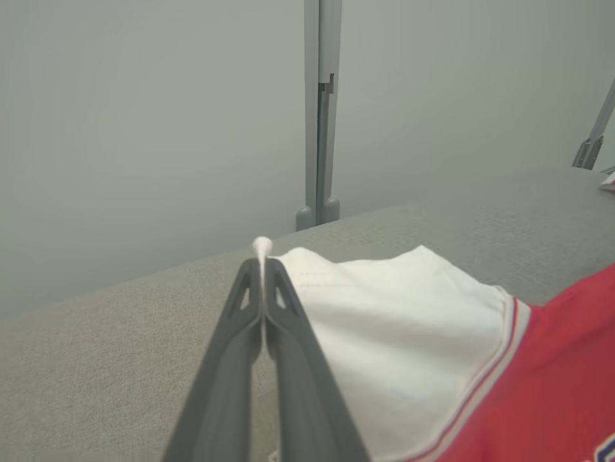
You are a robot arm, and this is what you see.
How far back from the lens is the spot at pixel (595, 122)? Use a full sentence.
Looking through the camera, the spot at pixel (595, 122) is about 42 in away.
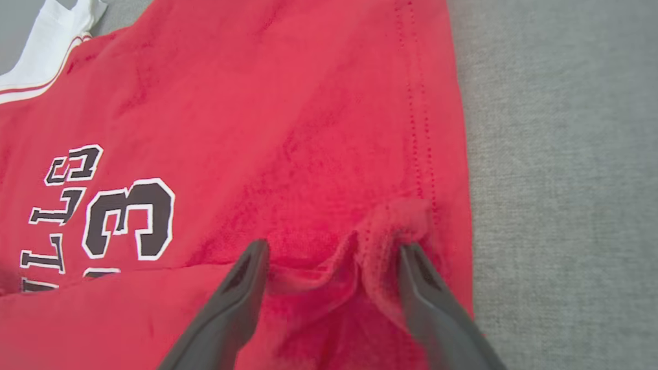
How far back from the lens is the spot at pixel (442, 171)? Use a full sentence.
Looking through the camera, the spot at pixel (442, 171) is about 5 in away.
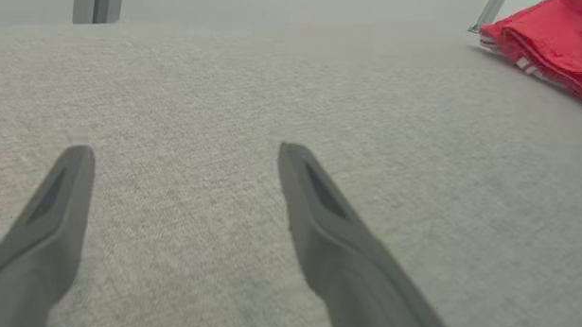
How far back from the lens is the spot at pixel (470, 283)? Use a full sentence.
Looking through the camera, the spot at pixel (470, 283) is about 7 in away.
